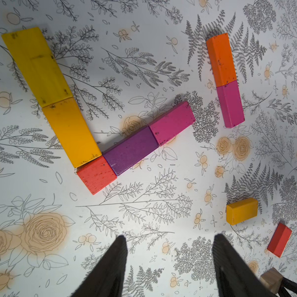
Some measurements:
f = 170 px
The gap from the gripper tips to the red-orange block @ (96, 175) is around 116 mm.
